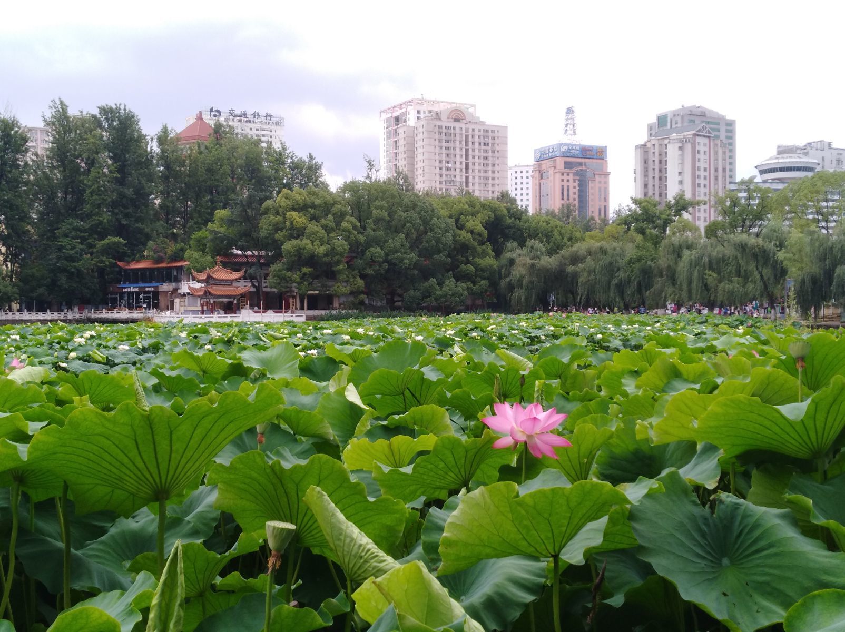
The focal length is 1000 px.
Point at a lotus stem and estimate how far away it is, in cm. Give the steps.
Location: (66, 548)
Edge pixels: (64, 482), (66, 609)
Apparent size = √((66 − 64)² + (609 − 482)²) = 127 px
Real size ≈ 28.5 cm
Distance from the camera = focal length × real size ÷ apparent size = 1000 × 28.5 ÷ 127 = 224.4 cm
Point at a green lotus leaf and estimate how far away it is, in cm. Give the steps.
Location: (144, 448)
Edge pixels: (39, 465), (275, 414)
Apparent size = √((275 − 39)² + (465 − 414)²) = 241 px
Real size ≈ 54.2 cm
Distance from the camera = focal length × real size ÷ apparent size = 1000 × 54.2 ÷ 241 = 224.9 cm
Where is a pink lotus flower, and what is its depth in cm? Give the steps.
Location: (527, 427)
Edge pixels: (484, 417), (571, 444)
Apparent size = √((571 − 484)² + (444 − 417)²) = 91 px
Real size ≈ 20.5 cm
Distance from the camera = focal length × real size ÷ apparent size = 1000 × 20.5 ÷ 91 = 225.3 cm
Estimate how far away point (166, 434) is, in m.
2.229
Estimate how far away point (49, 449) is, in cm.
223.1
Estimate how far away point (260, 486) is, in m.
2.228
